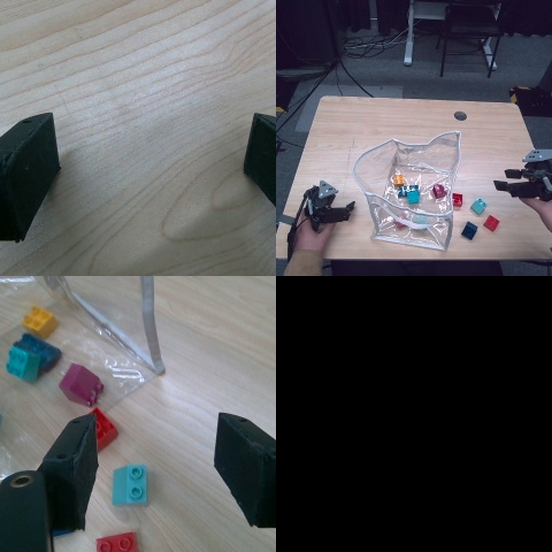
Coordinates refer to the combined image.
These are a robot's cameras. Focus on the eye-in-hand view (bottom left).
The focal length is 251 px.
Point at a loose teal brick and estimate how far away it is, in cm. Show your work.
Position in the image: (132, 483)
Edge pixels: (129, 465), (129, 504)
Span in pixels = 504 - 465 = 39 px
Real span ≈ 3.2 cm
Depth = focal length × real span / span in pixels = 251 × 3.2 / 39 = 20.6 cm
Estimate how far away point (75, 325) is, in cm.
33.7
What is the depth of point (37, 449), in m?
0.27
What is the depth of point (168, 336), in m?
0.31
